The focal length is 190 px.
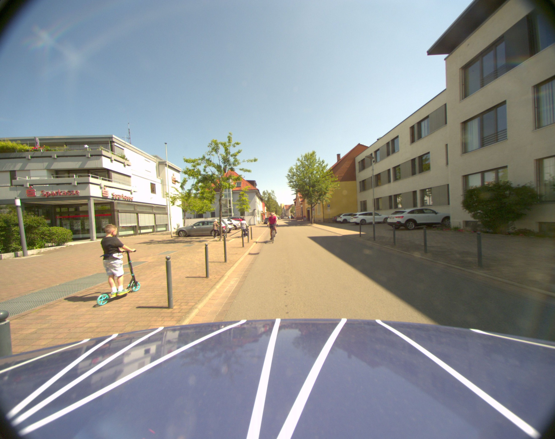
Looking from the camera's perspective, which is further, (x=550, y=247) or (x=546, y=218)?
(x=546, y=218)

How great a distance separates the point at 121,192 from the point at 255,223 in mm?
22646

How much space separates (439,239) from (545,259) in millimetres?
4643

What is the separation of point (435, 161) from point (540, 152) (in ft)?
30.5

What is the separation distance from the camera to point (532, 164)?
28.7 feet

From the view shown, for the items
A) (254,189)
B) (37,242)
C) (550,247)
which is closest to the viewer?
(550,247)

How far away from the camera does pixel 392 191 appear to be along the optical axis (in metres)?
23.7

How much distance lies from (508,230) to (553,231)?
2212 mm

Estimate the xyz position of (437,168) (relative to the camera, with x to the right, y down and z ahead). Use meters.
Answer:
(13.80, -4.63, 16.91)

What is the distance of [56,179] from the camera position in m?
17.2

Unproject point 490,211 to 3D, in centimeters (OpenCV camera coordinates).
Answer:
(975, -46, 895)

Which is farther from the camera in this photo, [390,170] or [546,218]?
[390,170]

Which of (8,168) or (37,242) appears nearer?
(37,242)

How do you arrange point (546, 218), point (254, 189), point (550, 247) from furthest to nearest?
1. point (254, 189)
2. point (546, 218)
3. point (550, 247)

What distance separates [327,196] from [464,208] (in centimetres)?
2127

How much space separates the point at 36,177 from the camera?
16502 mm

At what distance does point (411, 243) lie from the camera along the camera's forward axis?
952 cm

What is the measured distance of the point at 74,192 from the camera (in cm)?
1476

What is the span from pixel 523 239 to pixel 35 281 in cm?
1741

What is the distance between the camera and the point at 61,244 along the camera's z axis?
12.8m

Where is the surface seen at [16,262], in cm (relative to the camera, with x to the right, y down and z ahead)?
(-1227, 191, 914)

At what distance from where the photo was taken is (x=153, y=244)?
537 inches

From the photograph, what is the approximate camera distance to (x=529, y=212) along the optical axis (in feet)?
29.3
